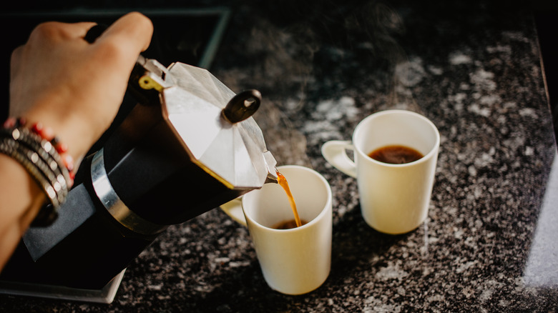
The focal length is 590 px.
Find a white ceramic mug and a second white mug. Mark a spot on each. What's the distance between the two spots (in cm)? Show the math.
White ceramic mug: at (290, 245), depth: about 45.6 cm
Second white mug: at (386, 180), depth: about 49.5 cm
Gap across the image: about 9.5 cm
Depth gap = 49.5 - 45.6 = 3.9 cm
Straight-line distance = sqrt(gap across the image^2 + depth gap^2) = sqrt(9.5^2 + 3.9^2) = 10.3 cm
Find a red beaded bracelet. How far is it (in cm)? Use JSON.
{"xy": [49, 138], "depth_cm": 35.3}
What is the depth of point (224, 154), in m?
0.39
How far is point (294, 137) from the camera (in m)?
0.67
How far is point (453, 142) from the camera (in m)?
0.64
